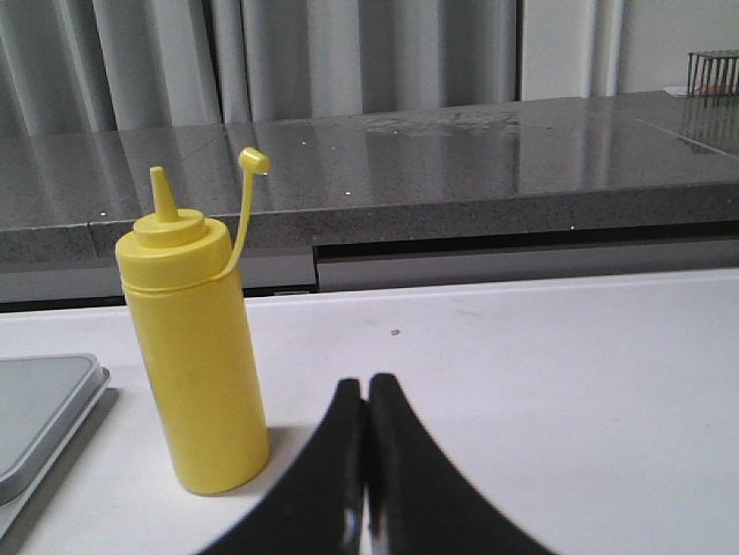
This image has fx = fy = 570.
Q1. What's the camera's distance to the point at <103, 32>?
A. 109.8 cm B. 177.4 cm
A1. A. 109.8 cm

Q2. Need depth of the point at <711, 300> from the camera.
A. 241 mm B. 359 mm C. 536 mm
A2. C. 536 mm

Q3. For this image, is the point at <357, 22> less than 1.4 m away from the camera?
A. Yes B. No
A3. A. Yes

